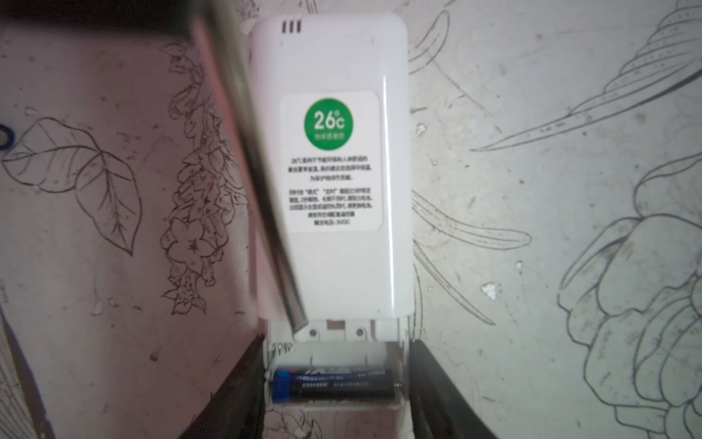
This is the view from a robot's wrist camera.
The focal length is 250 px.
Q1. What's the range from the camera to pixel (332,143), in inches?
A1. It's roughly 3.1 inches from the lens.

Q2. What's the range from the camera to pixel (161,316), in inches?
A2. It's roughly 4.0 inches from the lens.

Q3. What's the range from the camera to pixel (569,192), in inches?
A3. It's roughly 3.7 inches from the lens.

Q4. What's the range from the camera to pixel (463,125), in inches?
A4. It's roughly 3.8 inches from the lens.

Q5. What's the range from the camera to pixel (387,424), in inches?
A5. It's roughly 3.8 inches from the lens.

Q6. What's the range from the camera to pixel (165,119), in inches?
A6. It's roughly 3.9 inches from the lens.

